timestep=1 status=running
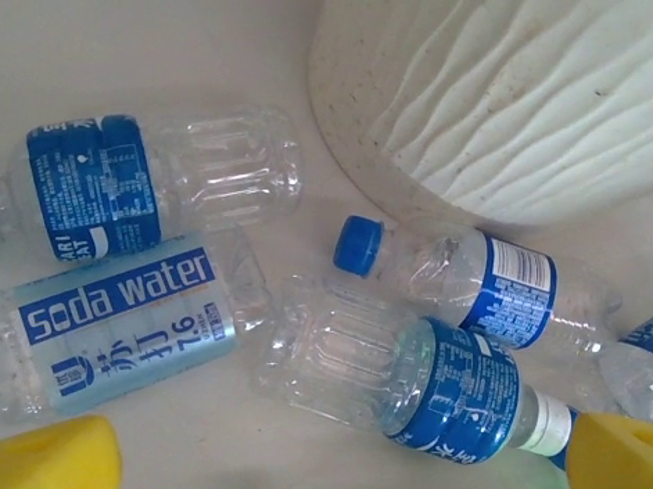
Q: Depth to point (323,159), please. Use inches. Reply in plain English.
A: It's about 13.1 inches away.
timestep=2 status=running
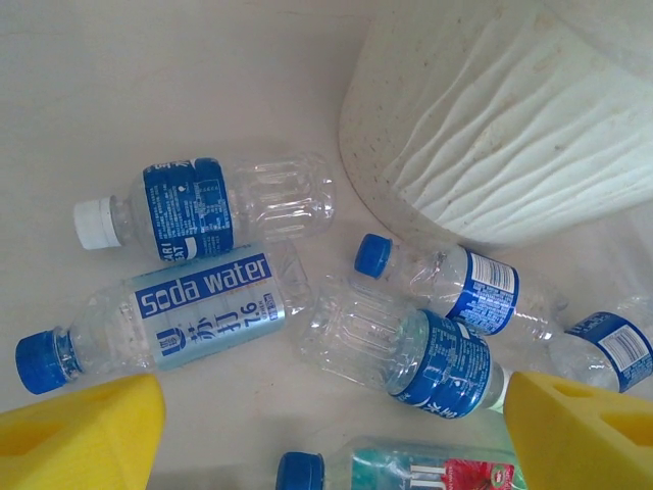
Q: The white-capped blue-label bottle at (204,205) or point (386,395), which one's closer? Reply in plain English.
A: The closer one is the white-capped blue-label bottle at (204,205).
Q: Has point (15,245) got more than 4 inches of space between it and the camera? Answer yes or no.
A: yes
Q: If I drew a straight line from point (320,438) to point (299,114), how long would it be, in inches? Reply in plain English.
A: approx 10.3 inches
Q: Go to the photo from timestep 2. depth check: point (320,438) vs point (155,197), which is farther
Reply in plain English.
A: Point (320,438) is further away.
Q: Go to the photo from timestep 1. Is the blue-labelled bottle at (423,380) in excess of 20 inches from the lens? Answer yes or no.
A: no
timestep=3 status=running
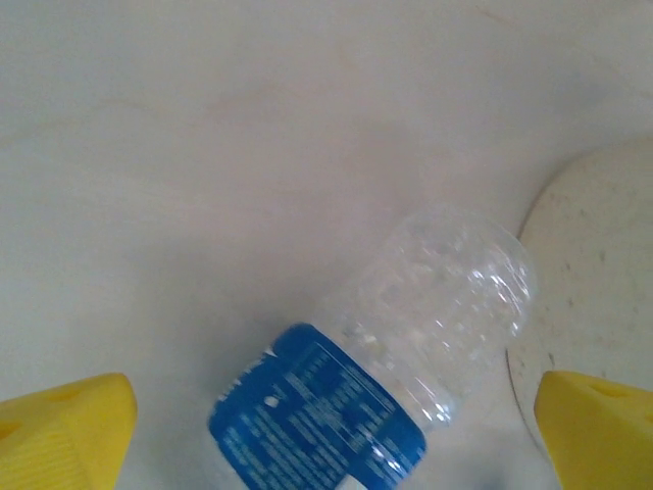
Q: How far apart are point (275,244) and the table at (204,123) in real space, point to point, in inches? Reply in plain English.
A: I'd say 2.3 inches.
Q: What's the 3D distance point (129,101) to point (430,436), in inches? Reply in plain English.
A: approx 7.9 inches
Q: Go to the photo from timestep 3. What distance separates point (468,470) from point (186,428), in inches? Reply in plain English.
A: 5.6 inches
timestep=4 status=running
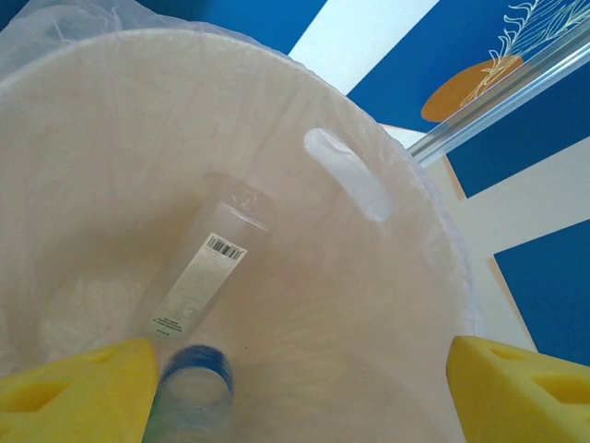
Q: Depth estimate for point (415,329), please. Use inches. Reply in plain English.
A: Maybe 9.5 inches.
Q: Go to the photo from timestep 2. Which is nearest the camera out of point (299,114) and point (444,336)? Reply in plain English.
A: Point (444,336) is in front.
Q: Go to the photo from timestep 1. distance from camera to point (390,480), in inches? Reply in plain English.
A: Its depth is about 11.1 inches.
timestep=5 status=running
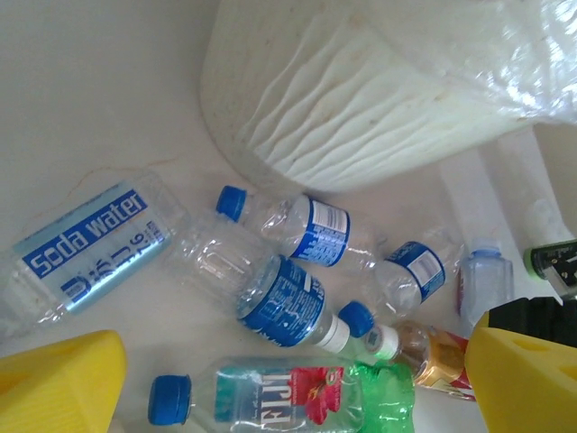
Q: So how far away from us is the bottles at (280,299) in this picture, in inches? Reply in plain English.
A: Roughly 10.3 inches from the viewpoint.
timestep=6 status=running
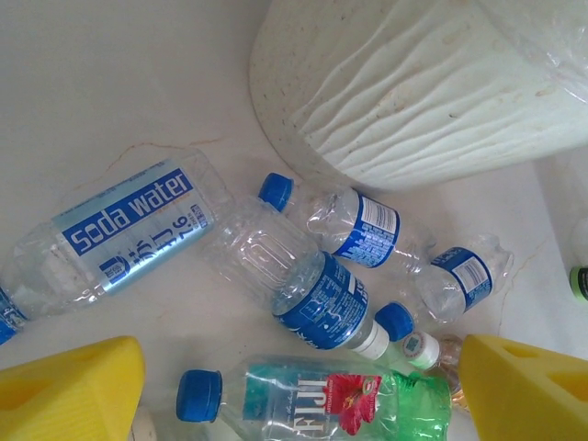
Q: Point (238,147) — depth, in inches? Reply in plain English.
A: That's 12.2 inches.
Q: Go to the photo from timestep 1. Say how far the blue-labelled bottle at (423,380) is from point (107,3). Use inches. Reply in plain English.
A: Just about 11.2 inches.
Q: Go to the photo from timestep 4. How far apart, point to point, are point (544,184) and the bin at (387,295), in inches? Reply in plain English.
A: That's roughly 18.3 inches.
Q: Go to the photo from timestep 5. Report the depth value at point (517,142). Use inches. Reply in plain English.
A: 23.5 inches or so.
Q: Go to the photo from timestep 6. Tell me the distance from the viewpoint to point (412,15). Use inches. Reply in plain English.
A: It's about 6.2 inches away.
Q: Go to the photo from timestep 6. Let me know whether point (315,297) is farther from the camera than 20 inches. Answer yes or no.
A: no
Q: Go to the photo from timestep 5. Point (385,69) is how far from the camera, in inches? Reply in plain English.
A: The camera is 6.6 inches from point (385,69).
